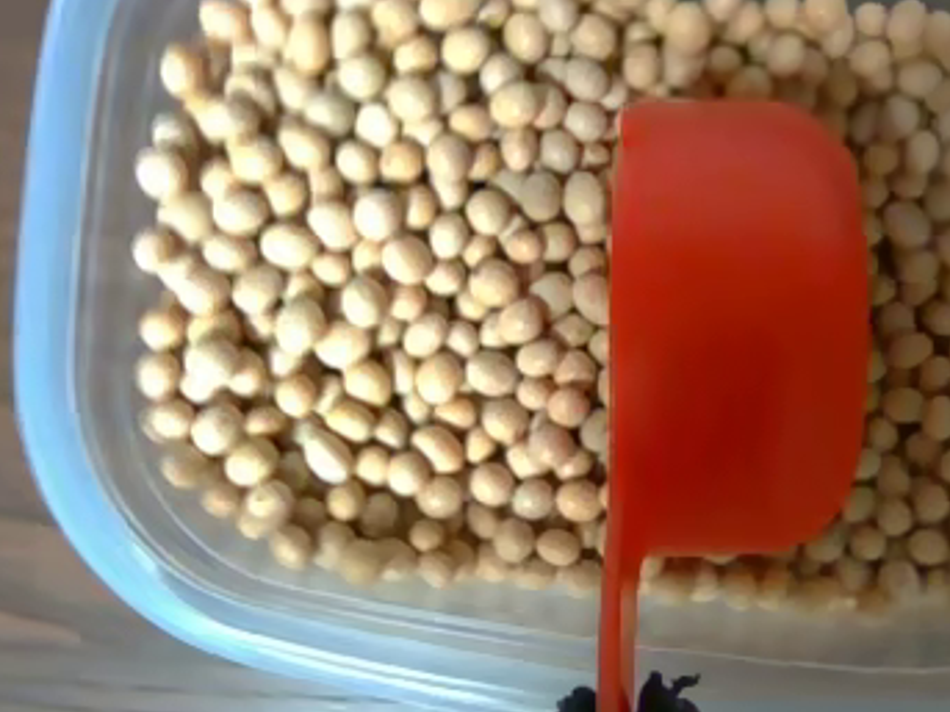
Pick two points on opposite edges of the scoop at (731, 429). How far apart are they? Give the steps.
True size ≈ 2.9 cm
Endpoints: (610, 426), (860, 433)
Apparent size = √((860 − 610)² + (433 − 426)²) = 250 px
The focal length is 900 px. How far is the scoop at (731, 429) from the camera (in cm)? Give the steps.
Distance = focal length × true size ÷ apparent size = 900 × 2.9 ÷ 250 = 10.4 cm
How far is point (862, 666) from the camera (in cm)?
13.1
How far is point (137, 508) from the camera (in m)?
0.123
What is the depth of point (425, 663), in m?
0.129
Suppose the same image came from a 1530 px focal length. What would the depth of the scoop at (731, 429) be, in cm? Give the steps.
Distance = focal length × true size ÷ apparent size = 1530 × 2.9 ÷ 250 = 17.7 cm
